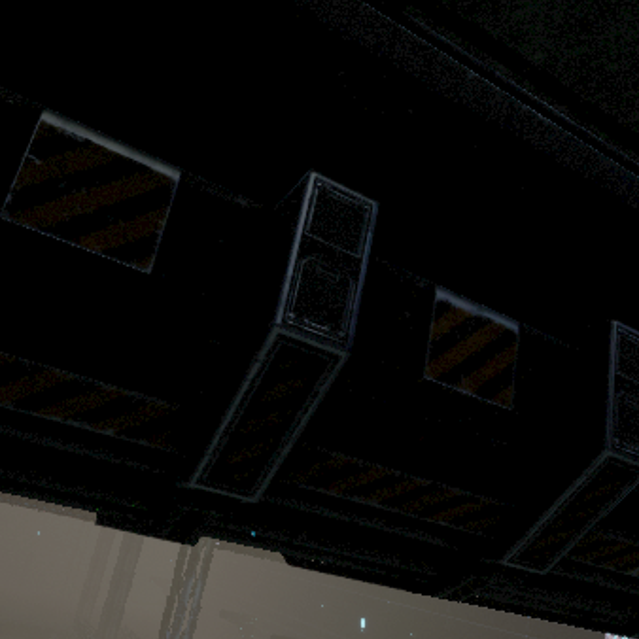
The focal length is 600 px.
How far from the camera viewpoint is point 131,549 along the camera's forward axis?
2040 inches

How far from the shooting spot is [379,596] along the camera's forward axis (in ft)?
131

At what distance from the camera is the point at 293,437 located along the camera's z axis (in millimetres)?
1881

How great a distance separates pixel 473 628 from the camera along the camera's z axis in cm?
3168

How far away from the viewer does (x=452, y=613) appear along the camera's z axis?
33.4 m

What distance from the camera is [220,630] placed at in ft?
202
